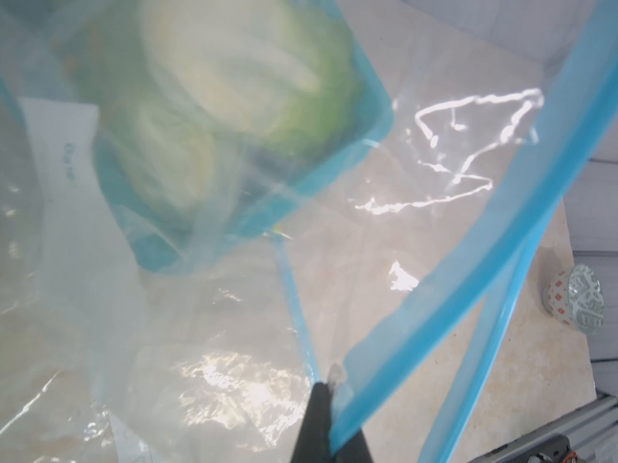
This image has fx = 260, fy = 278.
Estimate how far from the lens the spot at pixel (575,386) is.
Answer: 446 mm
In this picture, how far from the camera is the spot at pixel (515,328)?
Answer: 411 mm
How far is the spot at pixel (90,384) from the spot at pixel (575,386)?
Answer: 735 mm
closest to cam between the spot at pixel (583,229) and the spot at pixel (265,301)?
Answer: the spot at pixel (265,301)
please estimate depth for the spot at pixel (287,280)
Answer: 288 mm
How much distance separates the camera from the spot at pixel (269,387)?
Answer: 261 mm
